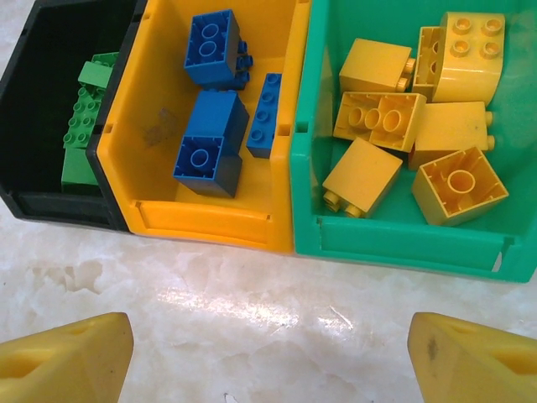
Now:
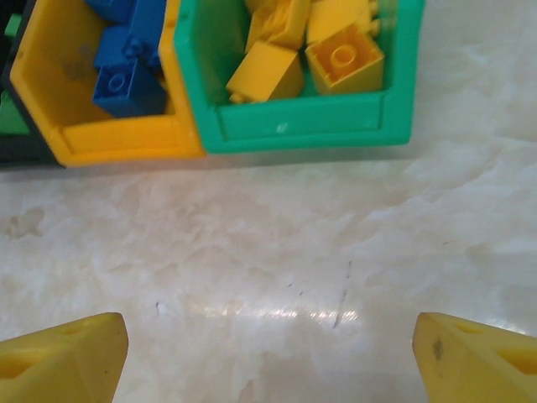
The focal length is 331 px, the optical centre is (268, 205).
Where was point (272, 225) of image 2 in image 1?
[354, 331]
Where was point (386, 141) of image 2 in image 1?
[498, 279]
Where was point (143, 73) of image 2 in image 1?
[227, 149]
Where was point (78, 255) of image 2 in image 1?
[139, 323]
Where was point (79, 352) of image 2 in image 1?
on the gripper
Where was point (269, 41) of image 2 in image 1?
[375, 143]
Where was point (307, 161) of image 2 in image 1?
[395, 267]
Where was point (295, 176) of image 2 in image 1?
[381, 281]
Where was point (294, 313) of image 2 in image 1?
out of view
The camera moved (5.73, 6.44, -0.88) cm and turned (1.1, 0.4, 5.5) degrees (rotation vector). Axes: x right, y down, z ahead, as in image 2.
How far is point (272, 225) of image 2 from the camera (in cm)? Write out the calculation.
Match in image 1: (354, 331)
Lens distortion: small
Corrected for the turn = (354, 331) rotated by (-1.1, -0.4, -5.5) degrees = (364, 329)
Shift in y = 329 − 225 = 104 px
Pixels from centre = 329 − 205 = 124 px
Depth = (focal length × move down − pixels from centre × move ahead) / shift = (331 × 6.44 − 124 × (-0.88)) / 104 = (2131.64 − (-109.12)) / 104 = 2240.76 / 104 = 21.5 cm
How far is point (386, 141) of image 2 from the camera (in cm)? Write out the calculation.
Match in image 1: (498, 279)
Lens distortion: small
Corrected for the turn = (498, 279) rotated by (-1.1, -0.4, -5.5) degrees = (502, 263)
Shift in y = 263 − 141 = 122 px
Pixels from centre = 263 − 205 = 58 px
Depth = (focal length × move down − pixels from centre × move ahead) / shift = (331 × 6.44 − 58 × (-0.88)) / 122 = (2131.64 − (-51.04)) / 122 = 2182.68 / 122 = 17.9 cm
